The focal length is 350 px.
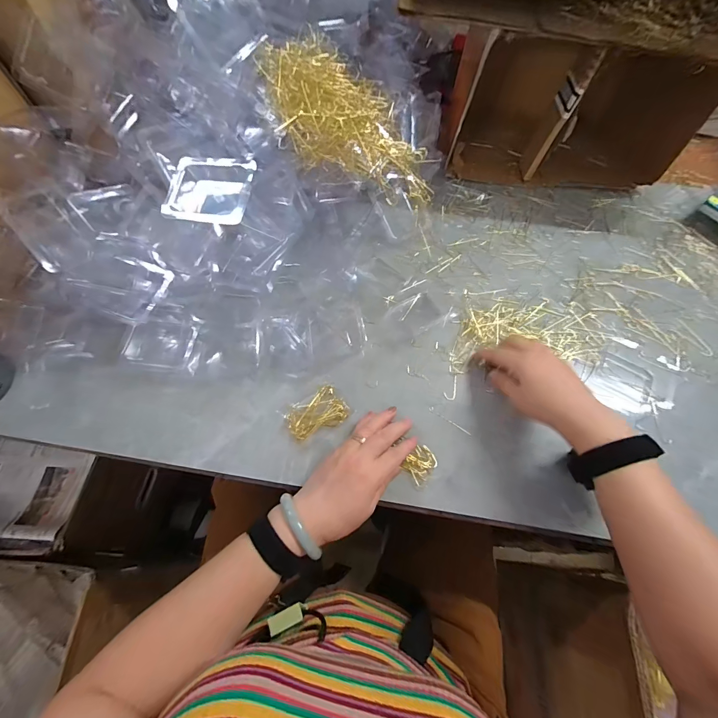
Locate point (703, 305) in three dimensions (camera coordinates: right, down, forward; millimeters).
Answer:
(512, -80, 513)

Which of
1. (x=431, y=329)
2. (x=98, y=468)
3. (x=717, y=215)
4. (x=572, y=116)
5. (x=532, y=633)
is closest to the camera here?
(x=431, y=329)

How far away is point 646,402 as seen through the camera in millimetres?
435

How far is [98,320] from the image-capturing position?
1.494ft

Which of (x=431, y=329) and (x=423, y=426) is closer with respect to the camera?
(x=423, y=426)

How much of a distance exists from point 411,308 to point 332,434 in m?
0.21

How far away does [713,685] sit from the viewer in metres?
0.22

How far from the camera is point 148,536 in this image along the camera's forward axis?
3.136 feet

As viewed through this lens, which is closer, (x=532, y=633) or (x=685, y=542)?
(x=685, y=542)

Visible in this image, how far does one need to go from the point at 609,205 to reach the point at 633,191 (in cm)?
7.3

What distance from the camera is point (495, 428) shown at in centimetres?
41.2

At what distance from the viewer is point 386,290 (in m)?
0.49

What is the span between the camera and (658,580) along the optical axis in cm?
26.1

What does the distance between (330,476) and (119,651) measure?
21.3 cm

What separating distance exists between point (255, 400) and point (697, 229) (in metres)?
0.77

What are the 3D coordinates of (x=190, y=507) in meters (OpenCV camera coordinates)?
(-0.505, 0.447, 1.038)

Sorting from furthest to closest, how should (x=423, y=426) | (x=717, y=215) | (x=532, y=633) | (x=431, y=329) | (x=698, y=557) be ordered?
(x=532, y=633), (x=717, y=215), (x=431, y=329), (x=423, y=426), (x=698, y=557)

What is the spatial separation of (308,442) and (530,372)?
0.25 metres

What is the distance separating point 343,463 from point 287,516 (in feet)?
0.23

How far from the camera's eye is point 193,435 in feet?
1.33

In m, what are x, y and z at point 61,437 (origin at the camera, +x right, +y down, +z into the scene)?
(-0.335, 0.089, 0.389)

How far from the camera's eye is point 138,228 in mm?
414
